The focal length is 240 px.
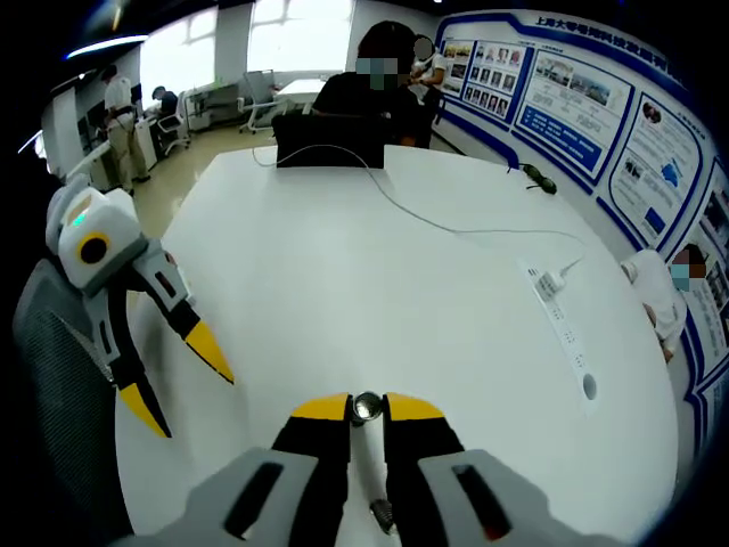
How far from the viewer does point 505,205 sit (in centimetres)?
46.7

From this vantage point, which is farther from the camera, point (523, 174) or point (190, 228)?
point (523, 174)

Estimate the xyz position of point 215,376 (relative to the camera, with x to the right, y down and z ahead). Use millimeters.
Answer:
(-142, 88, 179)

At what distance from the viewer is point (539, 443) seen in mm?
164

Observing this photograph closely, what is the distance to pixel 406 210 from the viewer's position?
14.93 inches

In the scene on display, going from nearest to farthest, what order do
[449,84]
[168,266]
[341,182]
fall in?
[168,266] < [341,182] < [449,84]

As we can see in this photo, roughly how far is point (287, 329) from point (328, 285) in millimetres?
69

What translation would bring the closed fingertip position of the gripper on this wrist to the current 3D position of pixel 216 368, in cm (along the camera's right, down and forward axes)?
(-11.0, -0.1, 1.1)

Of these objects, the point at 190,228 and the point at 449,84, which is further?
the point at 449,84

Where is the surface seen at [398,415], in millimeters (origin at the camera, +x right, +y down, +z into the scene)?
(11, 51, 82)

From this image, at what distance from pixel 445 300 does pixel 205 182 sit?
498 millimetres

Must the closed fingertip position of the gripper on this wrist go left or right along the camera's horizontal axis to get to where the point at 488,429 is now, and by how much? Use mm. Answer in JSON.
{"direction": "right", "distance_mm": 111}

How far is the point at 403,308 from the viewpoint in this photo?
25.7 centimetres

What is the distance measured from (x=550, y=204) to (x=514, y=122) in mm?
2183

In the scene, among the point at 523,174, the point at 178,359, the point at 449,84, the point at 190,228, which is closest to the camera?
the point at 178,359

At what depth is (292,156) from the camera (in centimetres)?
42.7

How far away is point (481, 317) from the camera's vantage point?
26.3 centimetres

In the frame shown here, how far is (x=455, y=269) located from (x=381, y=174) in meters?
0.27

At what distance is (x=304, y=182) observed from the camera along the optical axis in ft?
1.31

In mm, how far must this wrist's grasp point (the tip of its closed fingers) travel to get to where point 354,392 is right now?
79

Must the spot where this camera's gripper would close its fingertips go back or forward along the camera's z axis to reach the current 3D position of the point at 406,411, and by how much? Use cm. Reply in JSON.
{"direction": "back", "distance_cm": 4.2}

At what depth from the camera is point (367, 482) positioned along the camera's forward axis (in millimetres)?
143

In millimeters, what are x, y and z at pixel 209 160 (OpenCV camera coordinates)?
(-1844, -1408, 2061)

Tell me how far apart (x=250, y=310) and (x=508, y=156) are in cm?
287.2

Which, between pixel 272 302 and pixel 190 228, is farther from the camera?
pixel 190 228

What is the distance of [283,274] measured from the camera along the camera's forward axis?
265mm

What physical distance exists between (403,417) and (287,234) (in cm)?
28.5
